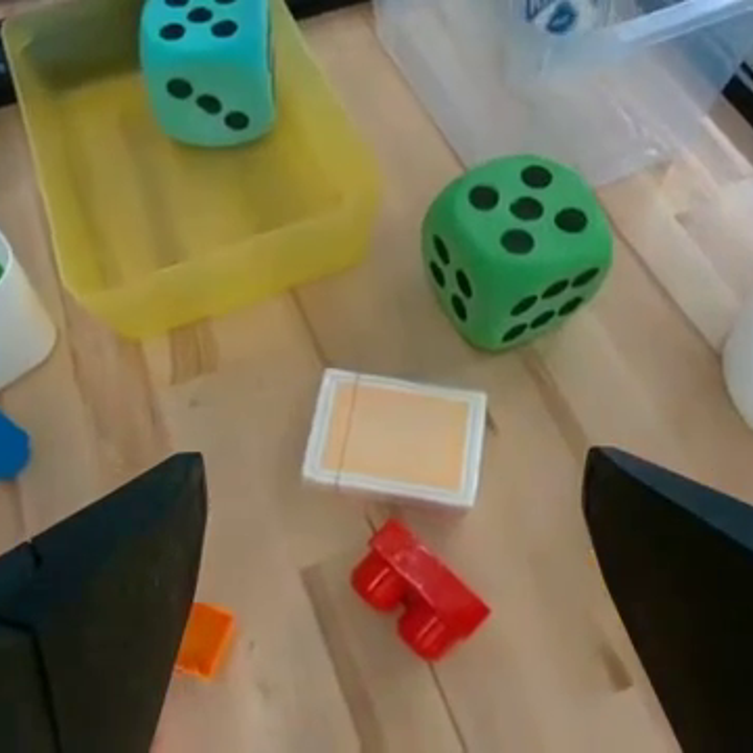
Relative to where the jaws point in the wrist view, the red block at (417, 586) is 150 mm down.
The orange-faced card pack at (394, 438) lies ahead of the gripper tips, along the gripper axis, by 234 mm.
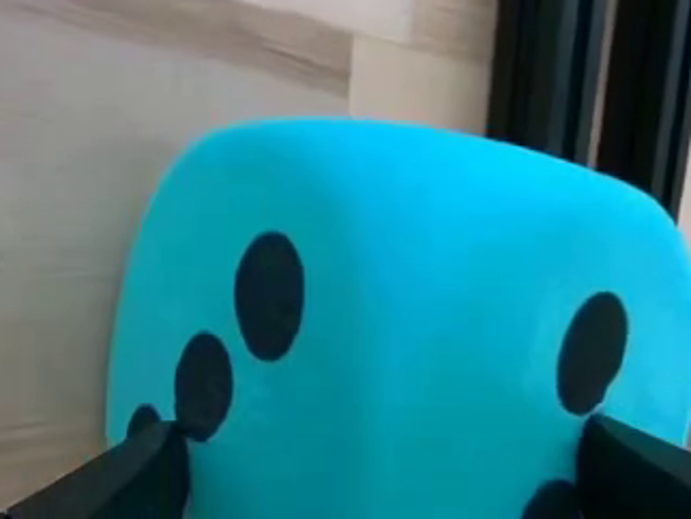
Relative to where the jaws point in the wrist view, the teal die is 17 mm up.
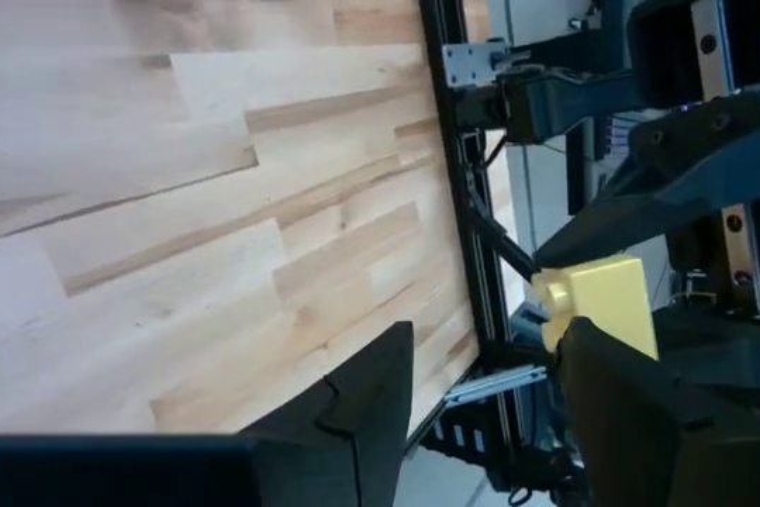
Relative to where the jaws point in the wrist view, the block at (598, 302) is 4 mm up.
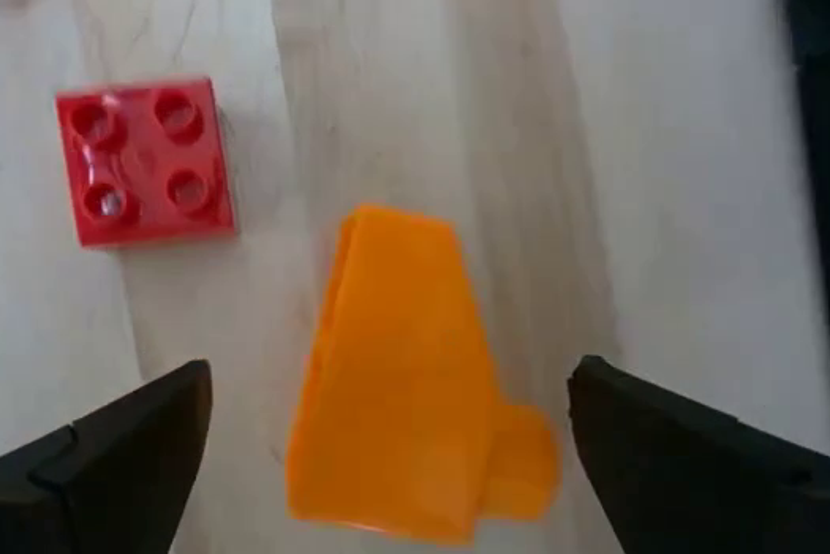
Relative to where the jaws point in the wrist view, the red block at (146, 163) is 44 mm up.
